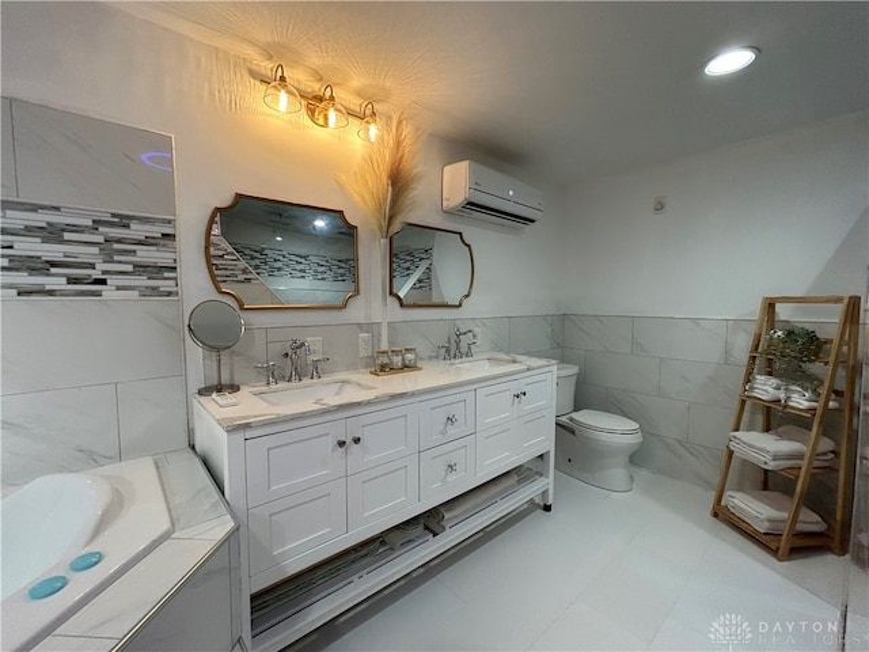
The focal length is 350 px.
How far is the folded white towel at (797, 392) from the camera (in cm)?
187.2
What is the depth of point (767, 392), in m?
1.969
